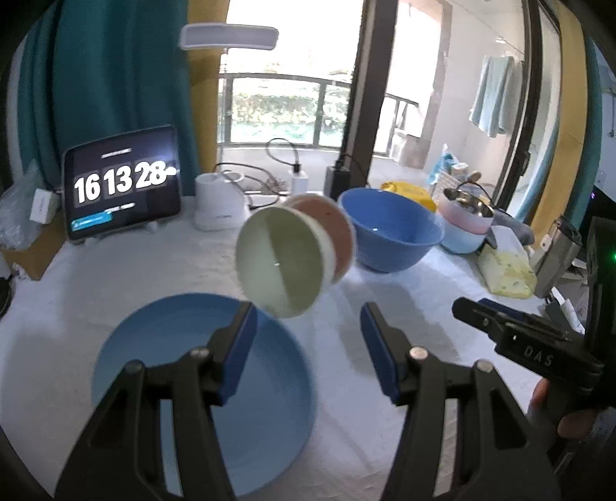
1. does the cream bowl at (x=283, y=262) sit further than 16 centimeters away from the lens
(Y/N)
Y
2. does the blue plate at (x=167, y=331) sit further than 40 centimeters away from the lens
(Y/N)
N
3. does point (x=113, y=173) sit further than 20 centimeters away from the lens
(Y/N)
Y
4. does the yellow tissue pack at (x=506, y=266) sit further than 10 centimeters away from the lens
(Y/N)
Y
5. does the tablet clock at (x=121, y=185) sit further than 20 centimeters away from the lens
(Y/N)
Y
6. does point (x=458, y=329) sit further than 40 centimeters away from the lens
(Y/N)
N
